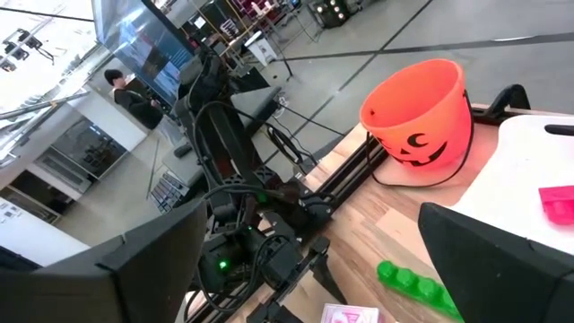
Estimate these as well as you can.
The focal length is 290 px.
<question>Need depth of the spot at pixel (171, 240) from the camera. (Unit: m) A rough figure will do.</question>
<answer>around 0.08 m</answer>
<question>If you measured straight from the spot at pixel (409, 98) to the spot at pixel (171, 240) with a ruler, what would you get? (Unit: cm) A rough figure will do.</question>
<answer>around 59 cm</answer>
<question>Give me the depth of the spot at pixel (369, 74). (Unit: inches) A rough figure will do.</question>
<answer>around 114 in</answer>
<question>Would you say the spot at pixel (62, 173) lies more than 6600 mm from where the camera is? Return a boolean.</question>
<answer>false</answer>
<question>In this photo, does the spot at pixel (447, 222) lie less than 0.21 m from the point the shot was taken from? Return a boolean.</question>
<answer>true</answer>
